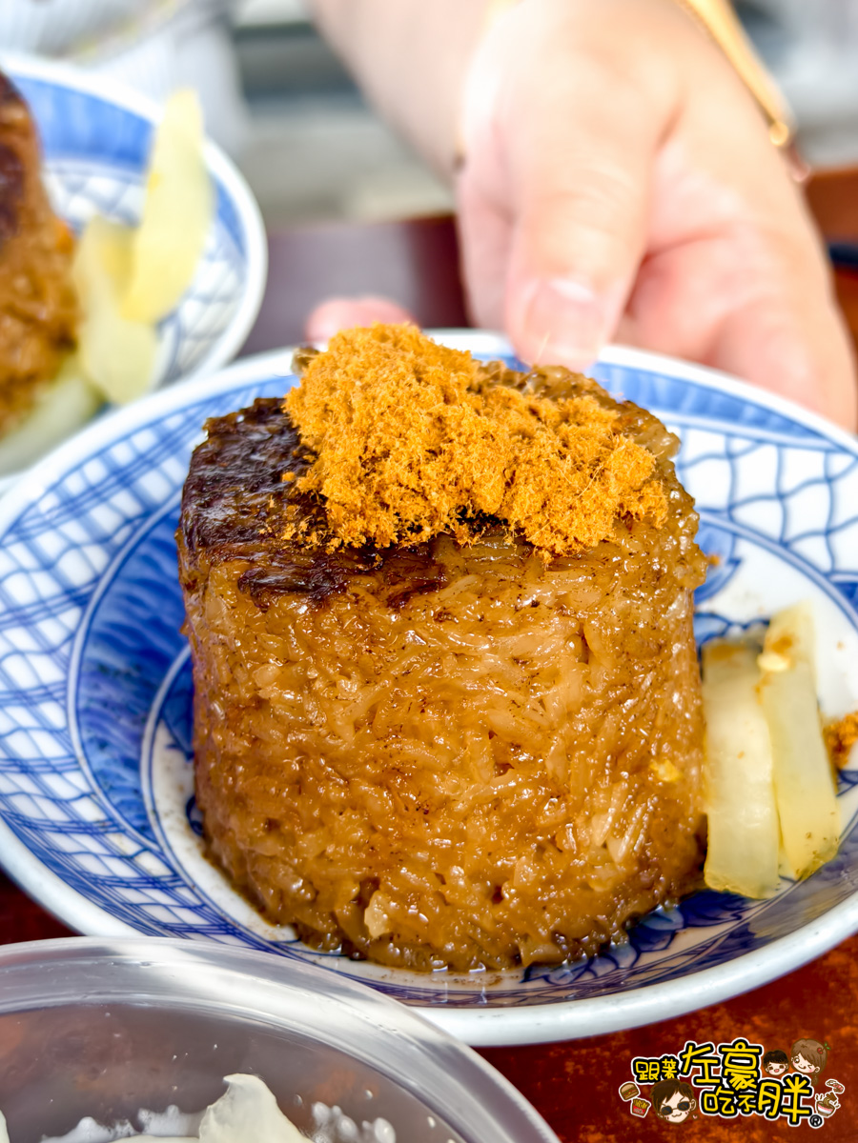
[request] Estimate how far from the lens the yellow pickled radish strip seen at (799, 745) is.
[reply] around 21.0 centimetres
